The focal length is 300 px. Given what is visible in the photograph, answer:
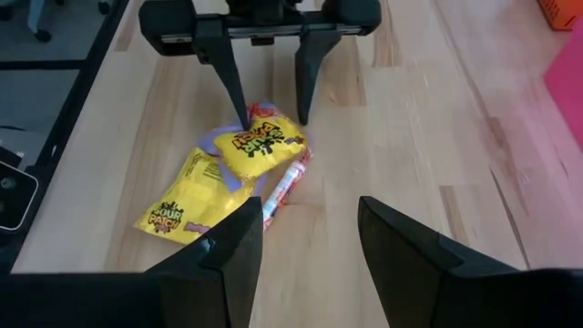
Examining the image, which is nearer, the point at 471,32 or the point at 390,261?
the point at 390,261

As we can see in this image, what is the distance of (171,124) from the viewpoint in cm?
27.0

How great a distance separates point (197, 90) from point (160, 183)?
10.1 centimetres

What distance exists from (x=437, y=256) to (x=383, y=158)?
183mm

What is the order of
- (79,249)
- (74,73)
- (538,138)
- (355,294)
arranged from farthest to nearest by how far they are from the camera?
(74,73), (538,138), (79,249), (355,294)

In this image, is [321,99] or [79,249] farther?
[321,99]

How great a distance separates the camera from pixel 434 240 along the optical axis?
7.3cm

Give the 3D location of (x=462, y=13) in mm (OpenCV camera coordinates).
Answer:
(190, -164, 324)

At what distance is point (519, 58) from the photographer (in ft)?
0.939

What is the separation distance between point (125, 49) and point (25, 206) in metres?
0.190

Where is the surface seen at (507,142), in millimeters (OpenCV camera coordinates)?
(180, -16, 242)

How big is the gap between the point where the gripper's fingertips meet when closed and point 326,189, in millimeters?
123

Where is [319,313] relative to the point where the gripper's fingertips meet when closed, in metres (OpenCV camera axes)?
(0.008, 0.079, 0.080)

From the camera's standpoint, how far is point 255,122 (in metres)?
0.245

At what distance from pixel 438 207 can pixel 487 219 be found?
34mm

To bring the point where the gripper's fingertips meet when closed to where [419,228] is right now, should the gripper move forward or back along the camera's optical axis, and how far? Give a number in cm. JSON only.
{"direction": "back", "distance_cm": 2.8}

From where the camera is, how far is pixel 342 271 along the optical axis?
0.201 meters

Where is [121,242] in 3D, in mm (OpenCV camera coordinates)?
(-126, 60, 219)

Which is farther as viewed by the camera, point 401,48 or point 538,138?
point 401,48

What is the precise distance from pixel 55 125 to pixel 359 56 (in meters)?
0.300

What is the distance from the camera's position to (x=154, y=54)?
319 mm

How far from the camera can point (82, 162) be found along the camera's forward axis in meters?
0.255

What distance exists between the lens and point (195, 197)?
21.6 centimetres

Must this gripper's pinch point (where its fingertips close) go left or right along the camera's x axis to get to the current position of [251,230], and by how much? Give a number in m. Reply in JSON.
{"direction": "left", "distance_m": 0.021}

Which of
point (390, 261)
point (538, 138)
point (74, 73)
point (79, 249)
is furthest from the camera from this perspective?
point (74, 73)

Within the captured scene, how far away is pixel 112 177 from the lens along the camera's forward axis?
0.809 ft

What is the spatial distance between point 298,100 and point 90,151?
7.45 inches
